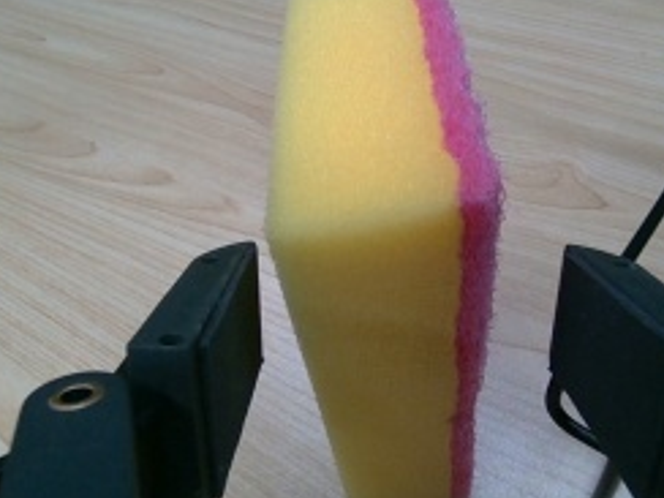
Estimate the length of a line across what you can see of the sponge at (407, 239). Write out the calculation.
Physical size ≈ 3.0 cm
Edge pixels: (264, 225), (497, 248)
Size in the image = √((497 − 264)² + (248 − 225)²) = 234 px
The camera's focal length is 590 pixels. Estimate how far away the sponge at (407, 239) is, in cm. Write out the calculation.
Depth = focal length × physical size ÷ size in the image = 590 × 3.0 ÷ 234 = 7.6 cm
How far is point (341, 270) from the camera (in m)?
0.08
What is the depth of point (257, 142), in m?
0.26
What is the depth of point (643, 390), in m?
0.08
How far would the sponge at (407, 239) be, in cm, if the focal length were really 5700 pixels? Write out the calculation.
Depth = focal length × physical size ÷ size in the image = 5700 × 3.0 ÷ 234 = 73.1 cm
